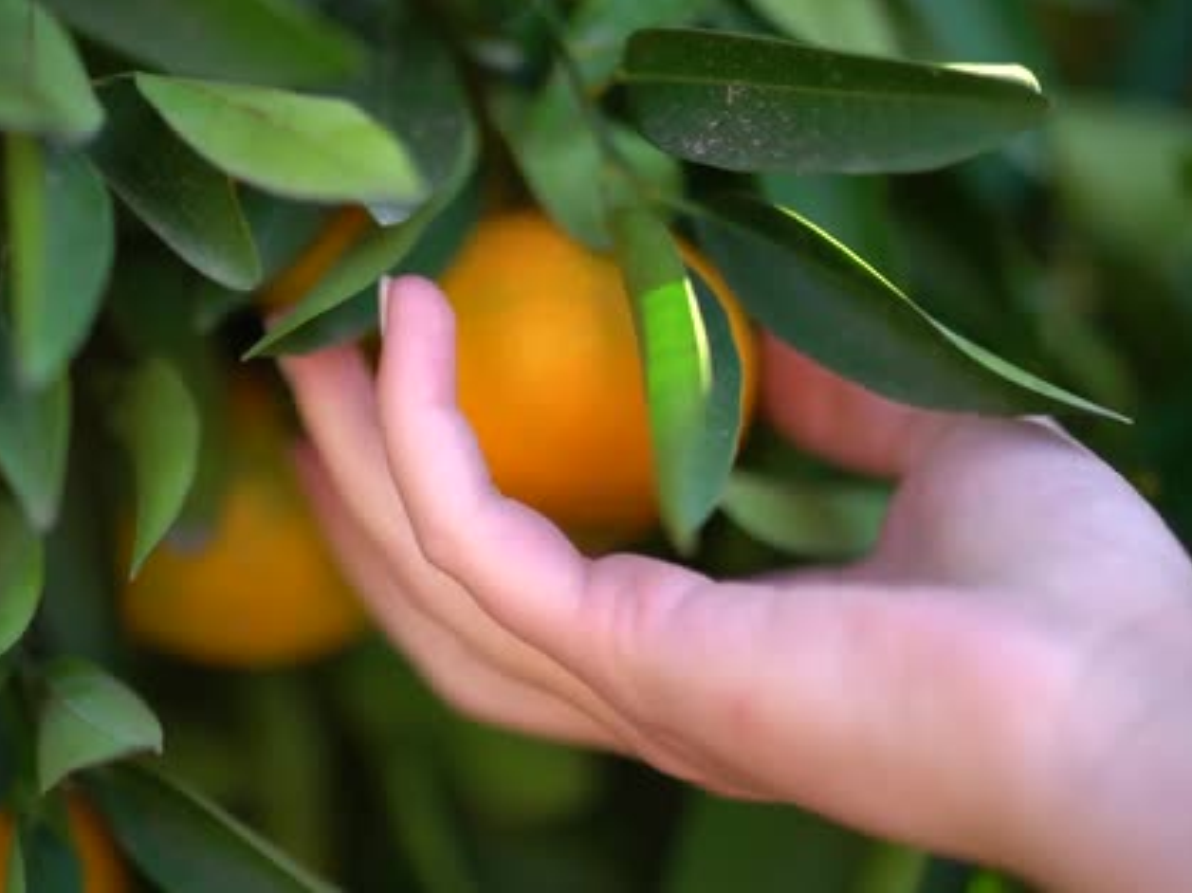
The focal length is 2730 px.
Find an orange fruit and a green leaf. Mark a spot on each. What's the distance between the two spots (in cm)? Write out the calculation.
Orange fruit: pixel (564, 373), depth: about 53.2 cm
Green leaf: pixel (863, 317), depth: about 49.3 cm
Gap in the image plane: about 5.3 cm
Depth gap = 53.2 - 49.3 = 3.9 cm
Straight-line distance = sqrt(gap in the image plane^2 + depth gap^2) = sqrt(5.3^2 + 3.9^2) = 6.6 cm
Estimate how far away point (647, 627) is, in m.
0.47
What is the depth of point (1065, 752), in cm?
43.5
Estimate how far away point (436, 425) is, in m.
0.48
